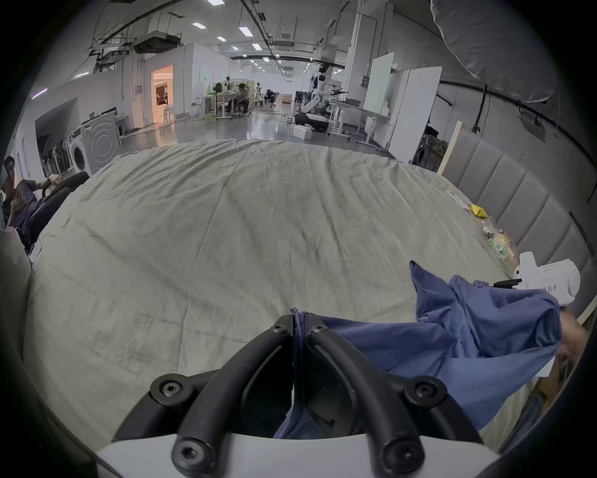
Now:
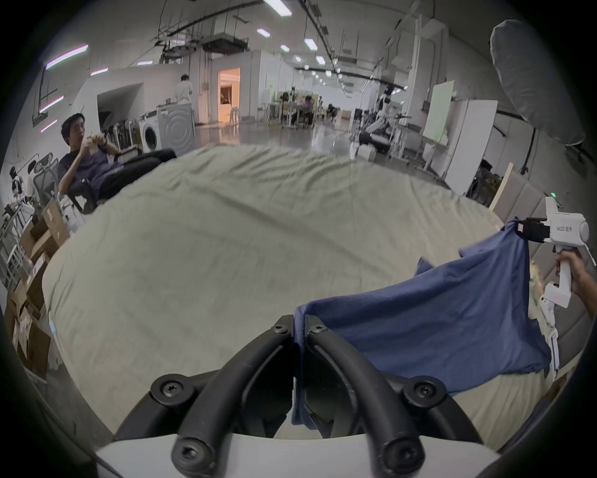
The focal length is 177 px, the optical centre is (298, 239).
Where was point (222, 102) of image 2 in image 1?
[158, 102]
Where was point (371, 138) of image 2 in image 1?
[308, 118]
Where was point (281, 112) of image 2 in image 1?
[216, 104]
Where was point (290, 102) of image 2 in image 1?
[225, 93]
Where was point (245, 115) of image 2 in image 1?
[179, 112]
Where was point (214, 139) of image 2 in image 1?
[151, 143]
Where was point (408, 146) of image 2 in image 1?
[348, 121]
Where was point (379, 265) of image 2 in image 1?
[216, 297]
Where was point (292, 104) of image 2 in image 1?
[226, 94]
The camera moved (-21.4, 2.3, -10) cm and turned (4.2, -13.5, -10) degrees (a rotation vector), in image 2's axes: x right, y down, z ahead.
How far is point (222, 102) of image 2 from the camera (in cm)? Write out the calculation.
In image 1: (158, 102)
Lens distortion: too large to triangulate
Depth ≈ 500.3 cm
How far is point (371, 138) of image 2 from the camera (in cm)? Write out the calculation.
In image 1: (308, 118)
Lens distortion: too large to triangulate
Depth ≈ 311.0 cm
